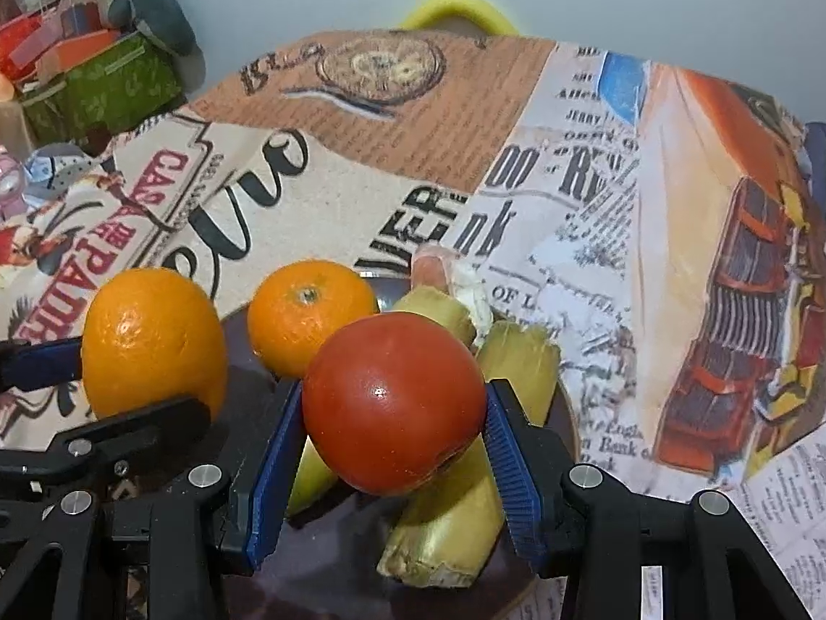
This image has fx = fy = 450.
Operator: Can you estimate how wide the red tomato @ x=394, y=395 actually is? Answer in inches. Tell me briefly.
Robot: Edge to edge, the red tomato @ x=394, y=395 spans 1.8 inches.
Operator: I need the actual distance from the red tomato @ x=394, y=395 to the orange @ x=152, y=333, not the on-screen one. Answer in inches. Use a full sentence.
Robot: In the real scene, the red tomato @ x=394, y=395 and the orange @ x=152, y=333 are separated by 3.4 inches, point to point.
